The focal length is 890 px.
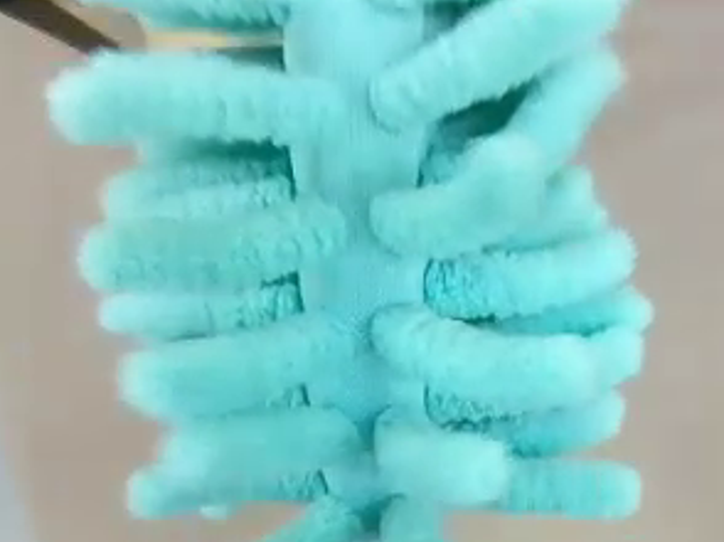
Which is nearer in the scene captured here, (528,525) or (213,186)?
(213,186)

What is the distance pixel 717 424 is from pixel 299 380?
1.788ft

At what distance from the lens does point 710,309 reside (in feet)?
1.897

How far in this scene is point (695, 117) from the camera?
565mm

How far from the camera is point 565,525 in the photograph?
0.590 metres

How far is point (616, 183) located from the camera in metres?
0.568

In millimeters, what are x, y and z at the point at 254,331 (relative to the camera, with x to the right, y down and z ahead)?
(-14, 8, 115)

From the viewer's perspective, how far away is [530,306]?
11.8 centimetres

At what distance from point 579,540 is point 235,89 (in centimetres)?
55.4

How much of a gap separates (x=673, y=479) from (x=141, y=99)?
56.7 centimetres

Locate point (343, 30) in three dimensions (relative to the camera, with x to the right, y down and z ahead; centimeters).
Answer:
(-0.2, -2.9, 10.6)

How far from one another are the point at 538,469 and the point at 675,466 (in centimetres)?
51.8

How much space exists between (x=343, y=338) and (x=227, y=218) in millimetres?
21

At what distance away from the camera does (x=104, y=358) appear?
0.573 meters

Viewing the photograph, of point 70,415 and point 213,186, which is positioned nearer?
point 213,186

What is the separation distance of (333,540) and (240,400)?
0.024 metres

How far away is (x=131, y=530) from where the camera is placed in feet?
1.916

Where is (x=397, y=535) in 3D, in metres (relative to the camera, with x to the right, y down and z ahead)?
(0.005, 0.035, 0.115)

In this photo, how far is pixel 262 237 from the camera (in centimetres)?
11.0

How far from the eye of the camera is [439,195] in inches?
4.34

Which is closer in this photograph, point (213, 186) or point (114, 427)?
point (213, 186)
